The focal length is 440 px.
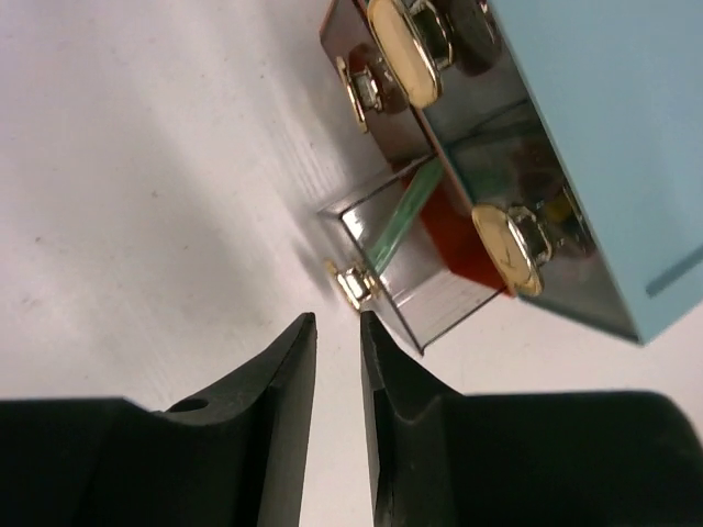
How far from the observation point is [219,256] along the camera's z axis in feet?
0.817

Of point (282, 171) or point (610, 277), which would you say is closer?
point (610, 277)

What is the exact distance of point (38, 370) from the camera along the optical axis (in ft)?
0.772

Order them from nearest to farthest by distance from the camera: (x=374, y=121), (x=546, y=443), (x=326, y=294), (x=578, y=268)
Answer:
(x=546, y=443) → (x=578, y=268) → (x=374, y=121) → (x=326, y=294)

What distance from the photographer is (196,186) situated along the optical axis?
0.791 feet

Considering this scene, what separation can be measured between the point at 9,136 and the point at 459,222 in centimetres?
25.1

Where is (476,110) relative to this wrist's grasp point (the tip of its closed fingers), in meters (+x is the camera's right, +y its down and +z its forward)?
(0.048, -0.073, 0.000)

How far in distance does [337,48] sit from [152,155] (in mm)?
114

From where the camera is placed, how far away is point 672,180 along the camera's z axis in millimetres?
138

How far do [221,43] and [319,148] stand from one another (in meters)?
0.076

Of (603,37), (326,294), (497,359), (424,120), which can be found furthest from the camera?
(497,359)

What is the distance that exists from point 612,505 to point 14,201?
0.908 feet

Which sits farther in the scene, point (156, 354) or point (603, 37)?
point (156, 354)

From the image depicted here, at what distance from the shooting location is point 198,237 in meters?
0.245

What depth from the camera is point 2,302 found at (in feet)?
0.743

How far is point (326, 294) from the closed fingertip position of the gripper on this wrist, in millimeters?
119

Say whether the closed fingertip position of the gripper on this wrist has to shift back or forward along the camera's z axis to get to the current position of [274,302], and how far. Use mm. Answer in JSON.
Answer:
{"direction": "forward", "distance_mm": 111}

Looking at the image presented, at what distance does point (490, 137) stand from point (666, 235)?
0.214ft

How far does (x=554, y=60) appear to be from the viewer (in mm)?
120

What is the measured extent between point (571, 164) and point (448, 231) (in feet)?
0.491

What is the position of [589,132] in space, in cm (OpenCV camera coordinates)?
(6.9, -4.0, 12.7)

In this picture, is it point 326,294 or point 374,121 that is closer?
point 374,121

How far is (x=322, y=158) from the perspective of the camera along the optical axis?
0.255m

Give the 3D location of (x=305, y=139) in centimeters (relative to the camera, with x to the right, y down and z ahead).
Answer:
(-2.8, -7.3, 25.1)

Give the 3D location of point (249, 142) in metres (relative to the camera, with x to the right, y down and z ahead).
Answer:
(-0.059, -0.070, 0.244)

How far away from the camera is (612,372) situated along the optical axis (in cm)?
32.8

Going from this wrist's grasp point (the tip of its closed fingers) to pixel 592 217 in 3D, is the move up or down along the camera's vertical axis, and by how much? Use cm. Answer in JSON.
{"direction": "up", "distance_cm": 3.4}
